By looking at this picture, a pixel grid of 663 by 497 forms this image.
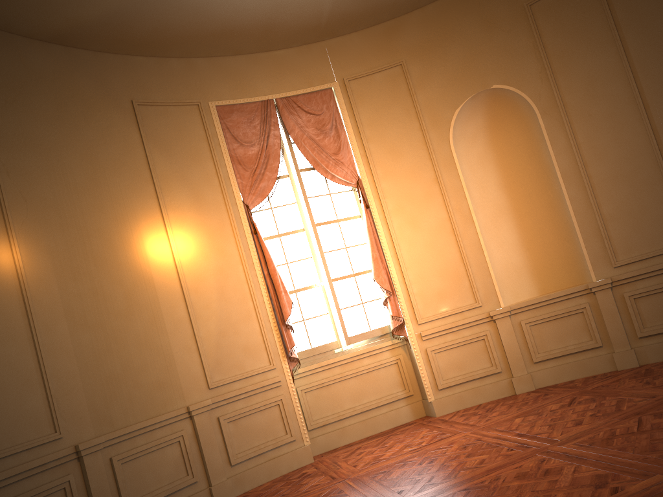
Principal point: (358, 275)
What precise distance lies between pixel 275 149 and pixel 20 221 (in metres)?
2.58

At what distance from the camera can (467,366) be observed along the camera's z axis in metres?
6.02

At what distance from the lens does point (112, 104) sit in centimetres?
530

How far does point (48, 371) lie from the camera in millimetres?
4150

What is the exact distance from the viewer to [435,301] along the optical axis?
609 cm

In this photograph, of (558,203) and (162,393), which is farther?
(558,203)

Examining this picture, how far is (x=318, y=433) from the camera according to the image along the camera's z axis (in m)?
5.90

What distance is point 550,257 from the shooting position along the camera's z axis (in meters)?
6.27

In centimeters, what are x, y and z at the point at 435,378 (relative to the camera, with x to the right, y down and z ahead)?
(81, 109, 600)

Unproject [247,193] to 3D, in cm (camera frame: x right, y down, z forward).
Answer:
(-113, -83, 586)

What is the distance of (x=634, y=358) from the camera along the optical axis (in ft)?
18.0

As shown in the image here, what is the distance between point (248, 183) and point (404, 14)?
8.40 feet

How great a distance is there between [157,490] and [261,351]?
1.54m

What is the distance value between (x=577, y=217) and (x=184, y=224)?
385 centimetres

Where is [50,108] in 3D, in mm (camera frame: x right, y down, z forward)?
(-2594, -1408, 4848)

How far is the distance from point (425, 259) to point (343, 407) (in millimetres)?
1786

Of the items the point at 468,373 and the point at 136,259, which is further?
the point at 468,373

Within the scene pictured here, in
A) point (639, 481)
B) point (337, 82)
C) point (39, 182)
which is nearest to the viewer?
point (639, 481)

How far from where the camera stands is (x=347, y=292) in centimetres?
614

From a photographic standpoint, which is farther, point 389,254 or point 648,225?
point 389,254

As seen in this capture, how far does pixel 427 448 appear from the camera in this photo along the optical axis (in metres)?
4.75

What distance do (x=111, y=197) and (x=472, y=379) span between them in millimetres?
3909

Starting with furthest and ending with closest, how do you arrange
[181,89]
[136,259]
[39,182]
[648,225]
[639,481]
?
[181,89]
[648,225]
[136,259]
[39,182]
[639,481]
